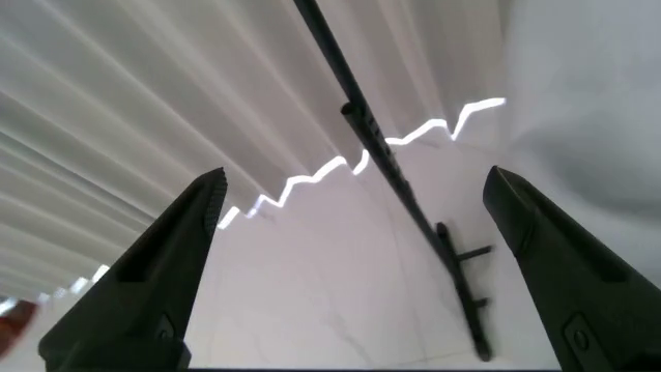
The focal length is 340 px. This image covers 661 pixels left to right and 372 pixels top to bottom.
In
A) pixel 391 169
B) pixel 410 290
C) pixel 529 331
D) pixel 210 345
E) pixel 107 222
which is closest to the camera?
pixel 391 169

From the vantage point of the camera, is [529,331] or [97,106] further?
[97,106]

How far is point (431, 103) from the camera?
1252 mm

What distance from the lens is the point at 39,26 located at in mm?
901

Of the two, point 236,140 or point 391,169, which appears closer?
point 391,169

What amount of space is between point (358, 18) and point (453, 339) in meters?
0.954

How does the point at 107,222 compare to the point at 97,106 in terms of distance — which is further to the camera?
the point at 107,222

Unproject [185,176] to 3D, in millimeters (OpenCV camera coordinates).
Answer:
(-595, -39, 1375)

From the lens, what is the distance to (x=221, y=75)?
108.5 cm

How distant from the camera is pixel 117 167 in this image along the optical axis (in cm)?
129.8

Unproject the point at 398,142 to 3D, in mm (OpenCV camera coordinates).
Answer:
(277, -178, 1372)

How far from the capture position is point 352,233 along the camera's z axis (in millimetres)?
1243

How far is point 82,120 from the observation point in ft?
3.690

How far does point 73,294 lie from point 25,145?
1.087m

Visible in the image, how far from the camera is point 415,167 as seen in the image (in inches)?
50.27

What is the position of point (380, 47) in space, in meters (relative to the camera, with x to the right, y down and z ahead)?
(0.160, -0.443, 1.068)

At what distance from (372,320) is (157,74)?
3.377 ft

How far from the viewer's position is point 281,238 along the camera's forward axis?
1388 millimetres

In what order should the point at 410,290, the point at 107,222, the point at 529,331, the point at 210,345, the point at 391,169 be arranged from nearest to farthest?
the point at 391,169
the point at 529,331
the point at 410,290
the point at 210,345
the point at 107,222

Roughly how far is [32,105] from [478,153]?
1487 millimetres

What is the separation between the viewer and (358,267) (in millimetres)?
1154

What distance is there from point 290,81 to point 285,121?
174 millimetres

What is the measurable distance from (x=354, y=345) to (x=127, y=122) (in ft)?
3.493
